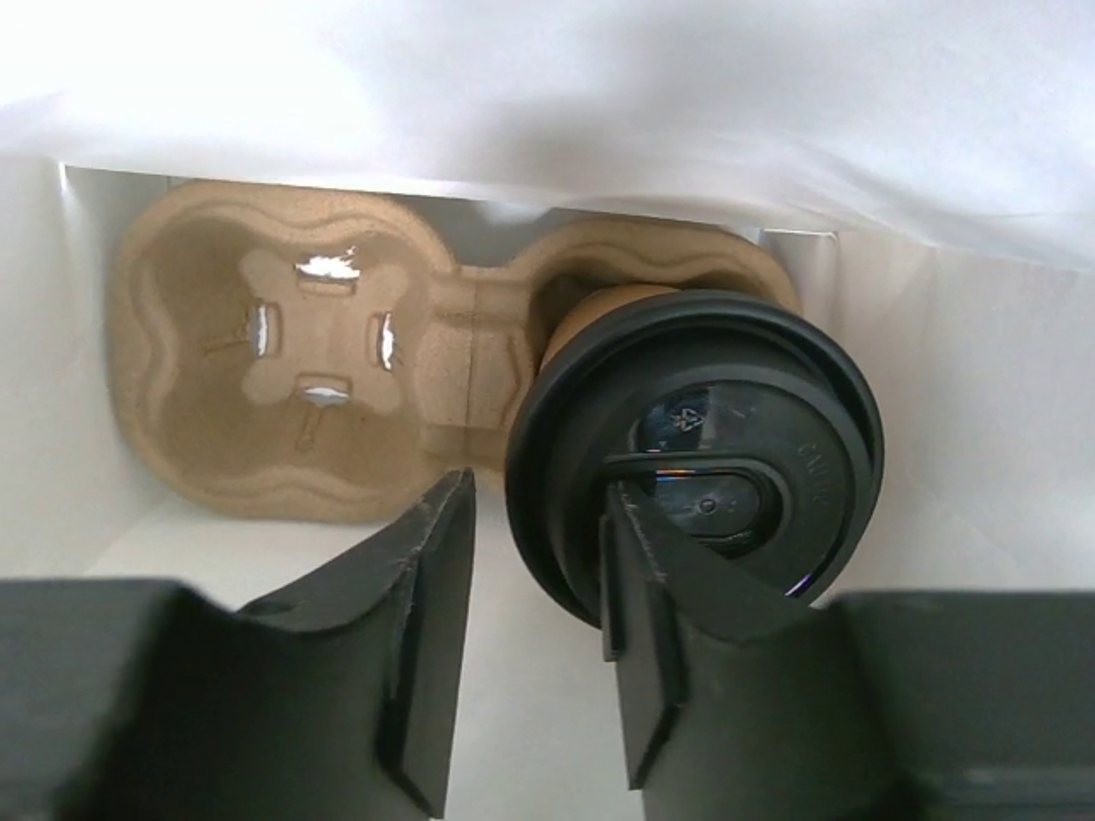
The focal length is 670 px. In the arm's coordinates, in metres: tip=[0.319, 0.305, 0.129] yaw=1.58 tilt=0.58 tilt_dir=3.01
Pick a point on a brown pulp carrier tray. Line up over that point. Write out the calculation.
Brown pulp carrier tray: at (310, 358)
Going straight down, the gripper lands at: (537, 490)
Gap right in the picture ≈ -0.075 m
Gap up in the picture ≈ 0.007 m
Picture right, in the arm's axes = (cos(yaw), sin(yaw)) = (cos(1.58), sin(1.58)) = (-0.009, 1.000)
Picture up, in the arm's axes = (-sin(yaw), cos(yaw)) = (-1.000, -0.009)
Move = gap right × picture right + gap up × picture up = -0.075 × (-0.009, 1.000) + 0.007 × (-1.000, -0.009) = (-0.006, -0.075) m
New position = tip + move = (0.319, 0.305) + (-0.006, -0.075) = (0.313, 0.230) m
Length of the move = √((-0.006)² + (-0.075)²) = 0.075 m
Lined up before the move (within 0.02 m)? 0.075 ≥ 0.02, so no
